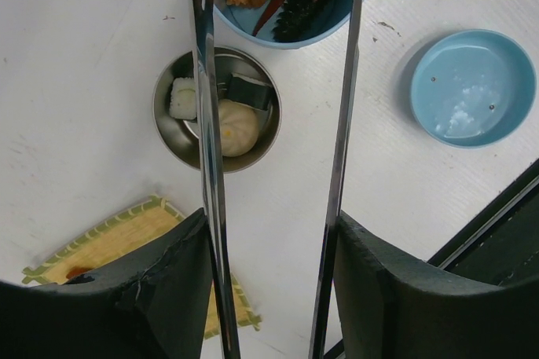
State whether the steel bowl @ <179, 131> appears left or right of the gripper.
Left.
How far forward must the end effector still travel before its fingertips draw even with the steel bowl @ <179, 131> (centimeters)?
~17.6 centimetres.
